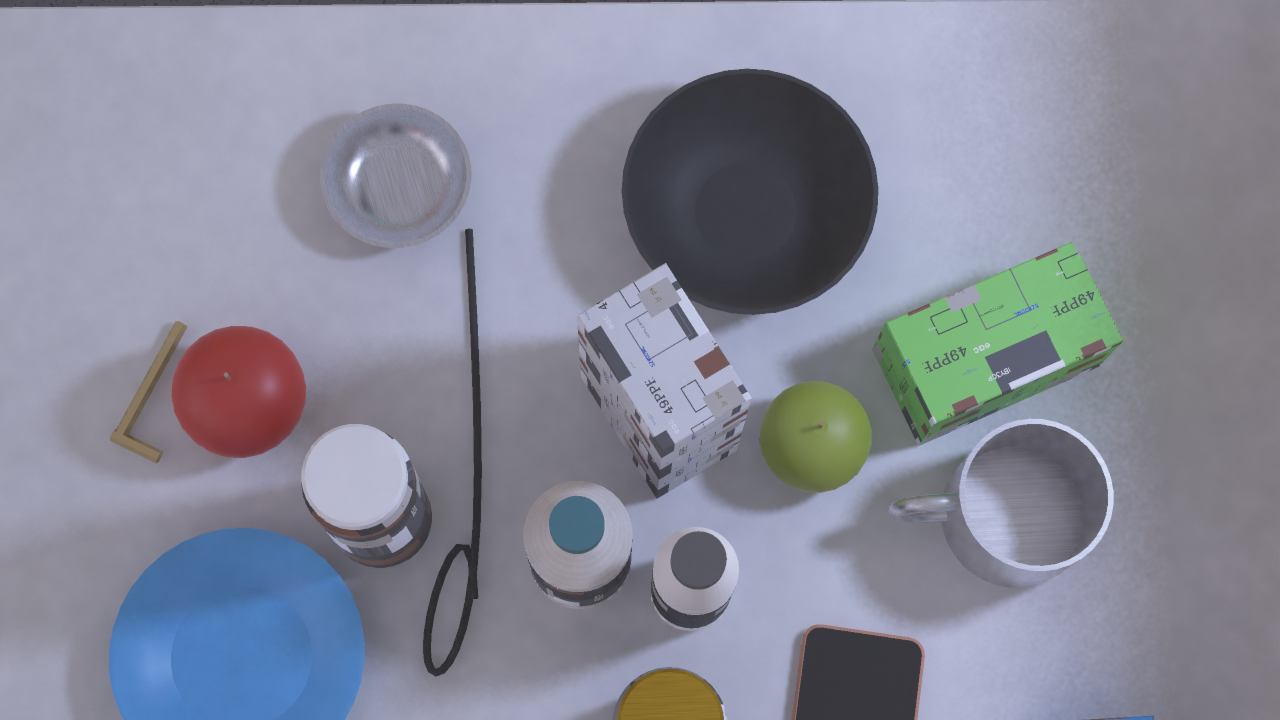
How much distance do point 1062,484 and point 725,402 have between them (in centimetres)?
26.0

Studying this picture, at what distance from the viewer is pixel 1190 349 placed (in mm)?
1379

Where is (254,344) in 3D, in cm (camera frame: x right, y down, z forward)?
(-22.4, -0.9, 130.6)

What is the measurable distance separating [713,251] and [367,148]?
22.4cm

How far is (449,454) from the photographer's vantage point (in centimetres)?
135.9

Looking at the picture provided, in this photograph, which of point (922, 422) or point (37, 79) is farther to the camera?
point (37, 79)

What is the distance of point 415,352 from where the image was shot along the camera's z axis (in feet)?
4.504

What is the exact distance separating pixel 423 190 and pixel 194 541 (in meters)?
0.257

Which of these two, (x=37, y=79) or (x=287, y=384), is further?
(x=37, y=79)

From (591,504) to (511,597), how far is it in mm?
149

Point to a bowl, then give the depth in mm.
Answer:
[750, 191], 1394 mm

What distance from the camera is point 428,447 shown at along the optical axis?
1.360 meters

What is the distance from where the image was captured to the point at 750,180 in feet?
4.579

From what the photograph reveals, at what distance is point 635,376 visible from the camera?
121.2 cm

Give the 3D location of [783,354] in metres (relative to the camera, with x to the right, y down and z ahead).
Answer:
(0.088, -0.003, 1.375)

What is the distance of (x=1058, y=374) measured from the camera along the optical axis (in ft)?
4.351

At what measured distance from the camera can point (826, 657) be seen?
4.349 ft
